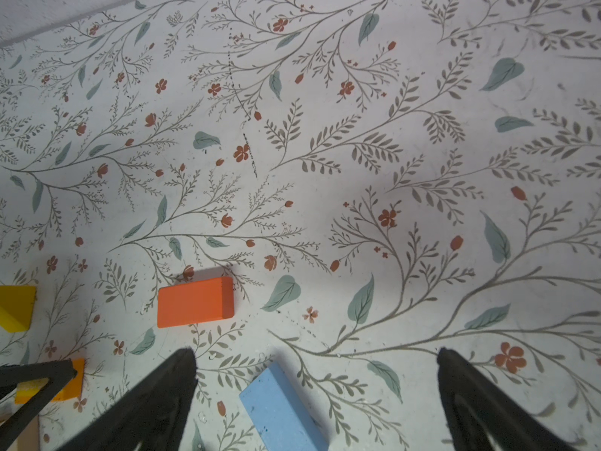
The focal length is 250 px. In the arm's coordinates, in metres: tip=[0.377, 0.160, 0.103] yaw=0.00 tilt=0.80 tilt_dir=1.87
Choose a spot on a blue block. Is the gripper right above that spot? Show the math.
Blue block: at (278, 411)
Going straight down, the gripper lands at: (351, 334)
Error right in the picture: about -0.048 m
Error up in the picture: about -0.044 m
Picture right, in the arm's axes = (cos(yaw), sin(yaw)) = (cos(0.00), sin(0.00)) = (1.000, 0.000)
Picture up, in the arm's axes = (-sin(yaw), cos(yaw)) = (0.000, 1.000)
Move = error right * picture right + error up * picture up = -0.048 * (1.000, 0.000) + (-0.044) * (0.000, 1.000) = (-0.048, -0.044) m
New position = tip + move = (0.377, 0.160) + (-0.048, -0.044) = (0.329, 0.116) m
Distance to move = sqrt((-0.048)^2 + (-0.044)^2) = 0.065 m
Lined up (within 0.02 m)? 0.065 >= 0.02, so no
